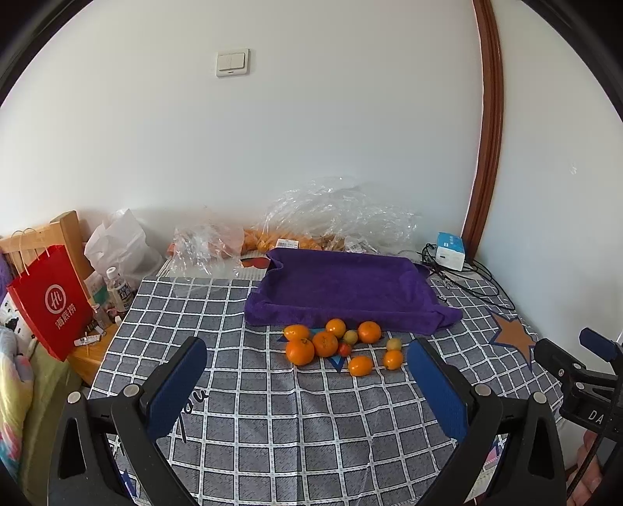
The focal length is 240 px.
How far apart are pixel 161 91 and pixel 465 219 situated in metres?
1.065

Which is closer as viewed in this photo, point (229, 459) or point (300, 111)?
point (229, 459)

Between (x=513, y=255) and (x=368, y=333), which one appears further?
(x=513, y=255)

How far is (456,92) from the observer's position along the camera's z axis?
1.576ft

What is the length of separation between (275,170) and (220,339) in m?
0.459

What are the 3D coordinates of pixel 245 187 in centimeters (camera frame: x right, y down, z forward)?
(-17.5, -23.0, 62.6)

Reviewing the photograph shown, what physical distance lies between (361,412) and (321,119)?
0.648m

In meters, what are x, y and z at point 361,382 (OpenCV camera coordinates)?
(0.077, 0.161, 0.313)

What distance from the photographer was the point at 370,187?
648mm

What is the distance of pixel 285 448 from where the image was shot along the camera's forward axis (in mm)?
226

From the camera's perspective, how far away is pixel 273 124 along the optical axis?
54.2 centimetres

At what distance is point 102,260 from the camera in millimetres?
473

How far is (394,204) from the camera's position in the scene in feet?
2.217

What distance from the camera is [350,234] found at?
0.622m

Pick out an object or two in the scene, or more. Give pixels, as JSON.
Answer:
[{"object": "red paper bag", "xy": [51, 300]}]

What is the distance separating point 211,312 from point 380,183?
0.559 metres

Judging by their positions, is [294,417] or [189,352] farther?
[294,417]

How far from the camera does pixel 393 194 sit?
662 mm
